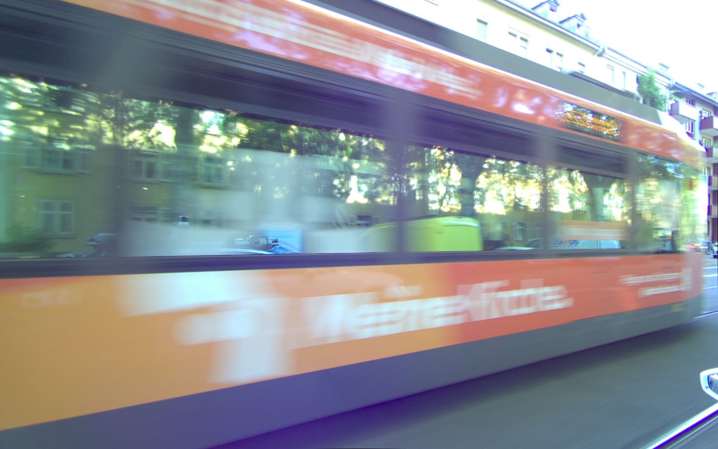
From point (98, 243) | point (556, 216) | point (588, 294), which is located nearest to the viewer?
point (98, 243)

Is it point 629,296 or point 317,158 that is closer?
point 317,158

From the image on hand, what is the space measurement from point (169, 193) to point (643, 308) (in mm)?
5580

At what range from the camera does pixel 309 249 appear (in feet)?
7.90

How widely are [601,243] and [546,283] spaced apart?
3.62 feet

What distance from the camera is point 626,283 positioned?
179 inches

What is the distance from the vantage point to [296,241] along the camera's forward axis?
8.20ft

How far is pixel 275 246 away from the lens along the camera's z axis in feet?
7.58

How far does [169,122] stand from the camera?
1.99 meters

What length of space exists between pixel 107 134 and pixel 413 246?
6.69ft

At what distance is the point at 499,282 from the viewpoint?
333cm

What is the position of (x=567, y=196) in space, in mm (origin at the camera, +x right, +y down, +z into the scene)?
(2185, -315, 3919)

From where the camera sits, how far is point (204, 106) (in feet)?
6.83

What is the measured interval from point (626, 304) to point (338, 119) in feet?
14.1

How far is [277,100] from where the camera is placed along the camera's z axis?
230cm

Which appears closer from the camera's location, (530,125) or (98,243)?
(98,243)

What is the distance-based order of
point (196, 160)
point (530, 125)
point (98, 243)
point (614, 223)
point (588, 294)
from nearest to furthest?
point (98, 243) → point (196, 160) → point (530, 125) → point (588, 294) → point (614, 223)

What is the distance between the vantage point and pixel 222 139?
2.09m

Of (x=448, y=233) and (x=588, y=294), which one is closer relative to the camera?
(x=448, y=233)

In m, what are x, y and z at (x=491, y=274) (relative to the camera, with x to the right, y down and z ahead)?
(1.16, 0.41, 3.30)

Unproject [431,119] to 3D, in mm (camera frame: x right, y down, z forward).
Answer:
(586, -874, 3109)

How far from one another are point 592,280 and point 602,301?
308 millimetres

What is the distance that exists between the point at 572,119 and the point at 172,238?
411cm
